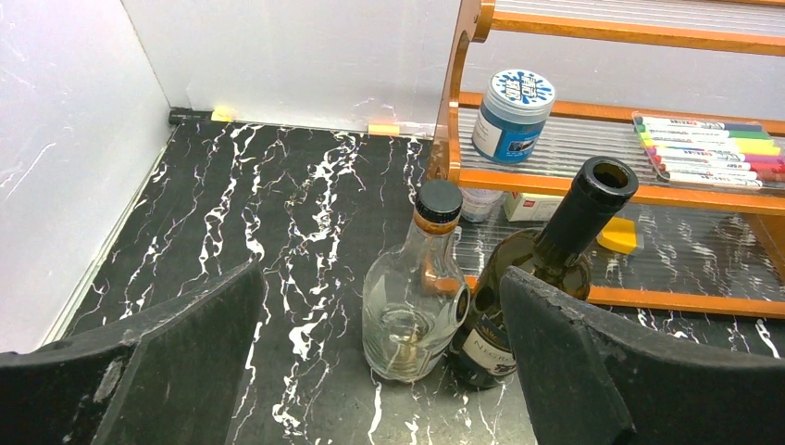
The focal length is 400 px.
[request] Looking at this photo, what's the depth of the small box @ (527, 206)? (in centimeters)
[reply] 50.6 centimeters
[request] Quick one: lateral offset from the jaws to the dark bottle @ (543, 250)? (in centimeters)
[reply] right 10.5 centimeters
[request] How much reach is still needed along the approach axis to get level with the blue-lidded jar @ (518, 97)? (in centimeters)
[reply] 23.7 centimeters
[request] How far is the small box @ (527, 206) displaced sideways from the gripper fingers? (in centimeters)
[reply] right 18.2 centimeters
[request] sideways move needed to align with the blue-lidded jar @ (518, 97)? (in centimeters)
[reply] right 12.3 centimeters
